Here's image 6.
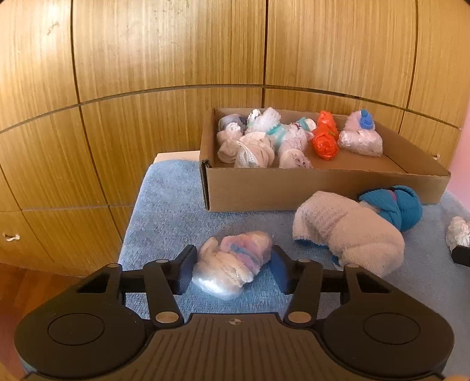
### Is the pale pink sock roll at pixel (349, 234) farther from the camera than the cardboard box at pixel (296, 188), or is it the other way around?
The cardboard box.

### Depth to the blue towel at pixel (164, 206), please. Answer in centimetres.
~22.3 centimetres.

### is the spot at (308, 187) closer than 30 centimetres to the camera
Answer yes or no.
Yes.

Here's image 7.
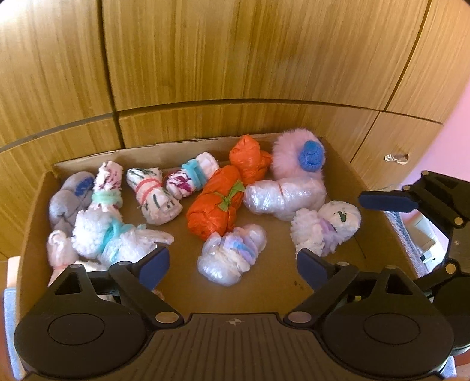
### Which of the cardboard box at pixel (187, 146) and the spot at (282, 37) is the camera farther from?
The cardboard box at pixel (187, 146).

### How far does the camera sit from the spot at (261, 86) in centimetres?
~19.5 centimetres.

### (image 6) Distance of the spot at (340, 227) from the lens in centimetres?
~14.0 centimetres.

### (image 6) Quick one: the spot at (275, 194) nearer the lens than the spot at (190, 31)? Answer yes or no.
Yes.

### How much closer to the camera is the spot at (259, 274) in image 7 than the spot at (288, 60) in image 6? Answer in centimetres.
15.2 centimetres.

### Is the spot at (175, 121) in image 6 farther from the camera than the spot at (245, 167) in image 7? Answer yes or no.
Yes.

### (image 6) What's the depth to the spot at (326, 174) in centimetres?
~18.4 centimetres.

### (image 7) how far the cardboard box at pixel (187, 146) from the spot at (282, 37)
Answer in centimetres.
~14.3 centimetres.

